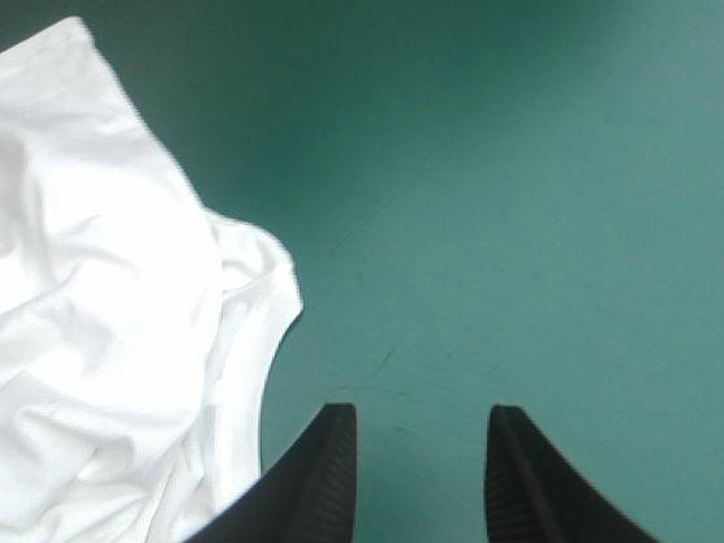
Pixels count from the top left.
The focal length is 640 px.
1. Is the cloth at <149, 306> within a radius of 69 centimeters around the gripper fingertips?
Yes.
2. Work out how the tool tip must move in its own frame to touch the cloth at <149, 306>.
Left 14.9 centimeters / down 6.5 centimeters / forward 22.5 centimeters.
